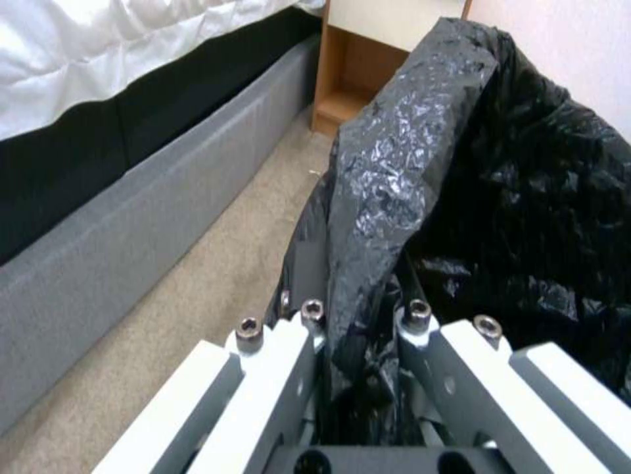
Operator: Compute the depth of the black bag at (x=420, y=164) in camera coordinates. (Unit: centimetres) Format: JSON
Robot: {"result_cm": 10.6}
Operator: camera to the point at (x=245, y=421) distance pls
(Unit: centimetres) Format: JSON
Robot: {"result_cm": 6.7}
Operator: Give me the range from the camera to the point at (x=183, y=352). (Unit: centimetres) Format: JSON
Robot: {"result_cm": 56.6}
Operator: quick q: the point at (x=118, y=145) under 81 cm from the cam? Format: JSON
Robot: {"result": true}
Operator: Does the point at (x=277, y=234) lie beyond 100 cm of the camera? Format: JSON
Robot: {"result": false}
